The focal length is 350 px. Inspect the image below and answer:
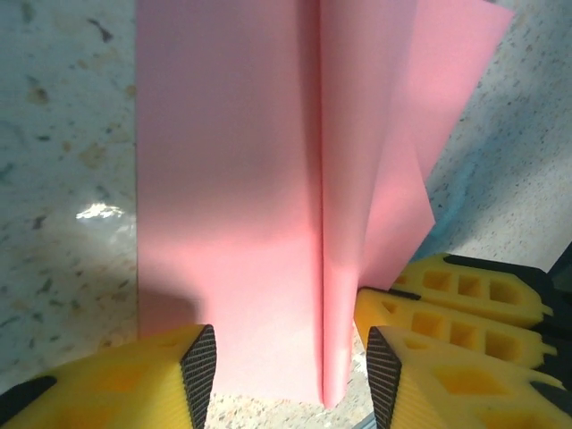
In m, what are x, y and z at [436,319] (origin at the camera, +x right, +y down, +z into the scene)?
(0.054, 0.038, 0.125)

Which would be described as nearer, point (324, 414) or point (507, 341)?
point (507, 341)

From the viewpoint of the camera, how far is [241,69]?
0.064 metres

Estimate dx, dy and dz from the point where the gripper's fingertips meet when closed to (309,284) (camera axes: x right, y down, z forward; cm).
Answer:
(0.7, -1.0, 2.6)

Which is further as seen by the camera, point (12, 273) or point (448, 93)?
point (448, 93)

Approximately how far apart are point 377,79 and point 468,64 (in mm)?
53

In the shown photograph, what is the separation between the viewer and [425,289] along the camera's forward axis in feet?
0.442

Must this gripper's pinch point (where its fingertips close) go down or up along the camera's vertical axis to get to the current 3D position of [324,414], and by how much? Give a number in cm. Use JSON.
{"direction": "down", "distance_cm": 9.3}

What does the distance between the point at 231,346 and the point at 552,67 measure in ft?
0.556

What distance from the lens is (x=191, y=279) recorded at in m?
0.085

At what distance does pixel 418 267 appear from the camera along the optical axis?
144mm

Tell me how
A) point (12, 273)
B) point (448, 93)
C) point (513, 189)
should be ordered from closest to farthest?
point (12, 273)
point (448, 93)
point (513, 189)

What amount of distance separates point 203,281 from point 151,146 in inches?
1.54

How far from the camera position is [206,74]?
0.061m

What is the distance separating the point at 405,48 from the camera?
0.268ft

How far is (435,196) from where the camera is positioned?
14.3cm

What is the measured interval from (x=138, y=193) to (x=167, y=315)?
37 millimetres

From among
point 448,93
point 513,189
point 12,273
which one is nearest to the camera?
point 12,273

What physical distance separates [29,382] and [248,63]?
0.069 metres

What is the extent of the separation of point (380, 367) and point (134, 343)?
0.056m

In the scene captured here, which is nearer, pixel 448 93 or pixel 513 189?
pixel 448 93

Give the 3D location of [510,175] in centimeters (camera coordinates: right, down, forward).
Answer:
(12.2, -2.1, 18.7)

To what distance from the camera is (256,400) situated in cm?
14.7

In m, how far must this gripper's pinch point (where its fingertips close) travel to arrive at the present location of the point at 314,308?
0.038

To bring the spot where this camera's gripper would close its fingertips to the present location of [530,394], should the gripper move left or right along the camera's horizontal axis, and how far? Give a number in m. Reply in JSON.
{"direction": "right", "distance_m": 0.040}

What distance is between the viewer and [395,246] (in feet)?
0.432

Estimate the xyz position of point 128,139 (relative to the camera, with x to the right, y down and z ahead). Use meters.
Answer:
(-0.027, -0.013, 0.059)
